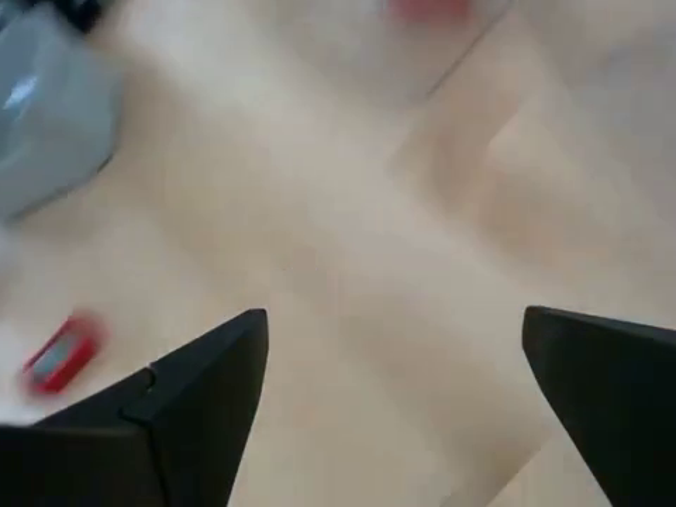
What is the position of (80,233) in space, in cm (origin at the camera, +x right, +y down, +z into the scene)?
(-22.8, -1.8, 41.6)

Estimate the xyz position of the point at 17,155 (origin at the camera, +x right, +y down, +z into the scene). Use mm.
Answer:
(-270, -83, 395)

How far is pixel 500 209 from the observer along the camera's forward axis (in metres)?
0.25

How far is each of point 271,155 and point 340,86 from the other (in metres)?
0.07

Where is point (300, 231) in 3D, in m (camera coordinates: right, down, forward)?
(-0.024, -0.015, 0.306)

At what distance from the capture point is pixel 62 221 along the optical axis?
43.5 centimetres

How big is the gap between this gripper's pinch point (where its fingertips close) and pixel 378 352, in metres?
0.15

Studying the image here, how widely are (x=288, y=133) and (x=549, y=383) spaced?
28.9 cm

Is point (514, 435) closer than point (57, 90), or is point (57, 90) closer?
point (514, 435)

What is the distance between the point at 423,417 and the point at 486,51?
0.752 ft

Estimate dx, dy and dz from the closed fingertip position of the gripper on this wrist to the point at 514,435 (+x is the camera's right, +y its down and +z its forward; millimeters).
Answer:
(67, 66, 99)

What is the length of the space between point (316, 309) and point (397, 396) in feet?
0.24

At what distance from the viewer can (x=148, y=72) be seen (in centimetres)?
46.3

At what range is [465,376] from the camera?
22.7cm

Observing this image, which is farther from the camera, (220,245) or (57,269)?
(57,269)

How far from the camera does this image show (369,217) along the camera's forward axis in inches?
11.27

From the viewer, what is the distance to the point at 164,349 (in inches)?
12.75

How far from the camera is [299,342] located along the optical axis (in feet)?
0.91

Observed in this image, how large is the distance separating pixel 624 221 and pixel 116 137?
43.2 cm

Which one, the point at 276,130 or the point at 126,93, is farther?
the point at 126,93

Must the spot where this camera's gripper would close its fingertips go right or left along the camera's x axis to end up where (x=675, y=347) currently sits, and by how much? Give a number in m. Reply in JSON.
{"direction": "right", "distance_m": 0.037}

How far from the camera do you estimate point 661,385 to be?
64 millimetres

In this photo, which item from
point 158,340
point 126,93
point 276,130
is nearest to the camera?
point 158,340

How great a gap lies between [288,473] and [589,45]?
0.30 m

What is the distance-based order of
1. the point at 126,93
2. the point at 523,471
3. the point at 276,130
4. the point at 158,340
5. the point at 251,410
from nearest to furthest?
the point at 251,410
the point at 523,471
the point at 158,340
the point at 276,130
the point at 126,93

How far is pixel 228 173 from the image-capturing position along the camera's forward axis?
1.172ft

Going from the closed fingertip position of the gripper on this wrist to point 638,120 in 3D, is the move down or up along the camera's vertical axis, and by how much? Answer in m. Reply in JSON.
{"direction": "up", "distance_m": 0.089}
